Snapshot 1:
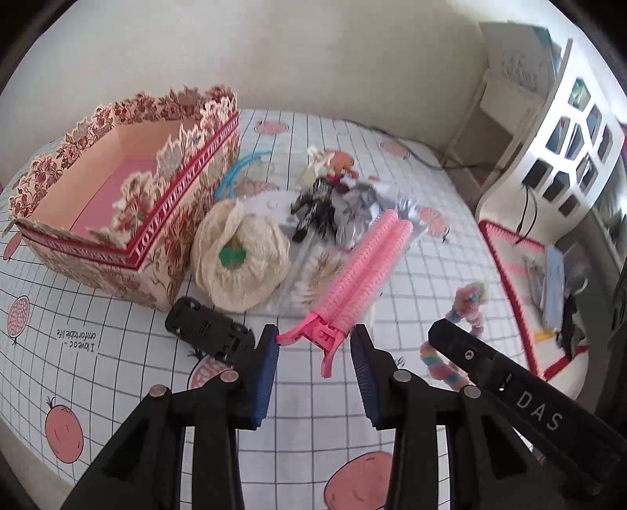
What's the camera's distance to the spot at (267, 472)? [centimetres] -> Roughly 20.2 cm from the viewpoint.
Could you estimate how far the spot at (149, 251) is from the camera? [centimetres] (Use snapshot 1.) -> Close to 20.9 cm.
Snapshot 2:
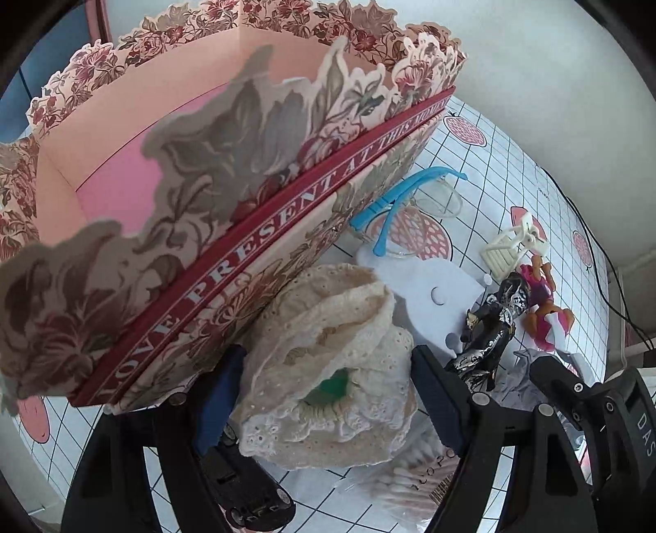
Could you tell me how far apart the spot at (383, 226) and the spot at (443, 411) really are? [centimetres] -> About 12.1 cm, straight-line.
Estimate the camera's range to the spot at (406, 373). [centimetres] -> About 10.1 cm from the camera.
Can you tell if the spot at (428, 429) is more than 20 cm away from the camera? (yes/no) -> no
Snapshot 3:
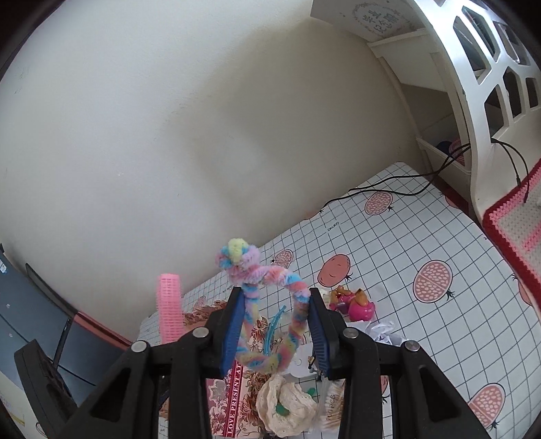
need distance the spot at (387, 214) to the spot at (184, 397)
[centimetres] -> Best guess: 42.8 cm.
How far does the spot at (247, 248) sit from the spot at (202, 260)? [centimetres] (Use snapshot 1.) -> Roughly 6.0 cm in a straight line.
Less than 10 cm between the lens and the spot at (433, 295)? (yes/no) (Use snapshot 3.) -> no
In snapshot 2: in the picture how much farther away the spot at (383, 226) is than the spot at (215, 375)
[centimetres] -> 7.8 cm farther.
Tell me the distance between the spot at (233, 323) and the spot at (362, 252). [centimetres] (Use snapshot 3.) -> My estimate is 34.0 cm.
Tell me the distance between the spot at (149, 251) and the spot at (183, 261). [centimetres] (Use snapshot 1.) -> It comes to 8.8 cm.
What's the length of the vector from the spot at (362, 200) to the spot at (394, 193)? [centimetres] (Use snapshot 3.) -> My estimate is 8.2 cm.
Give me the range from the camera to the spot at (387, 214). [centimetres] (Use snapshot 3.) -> The depth is 37.5 cm.
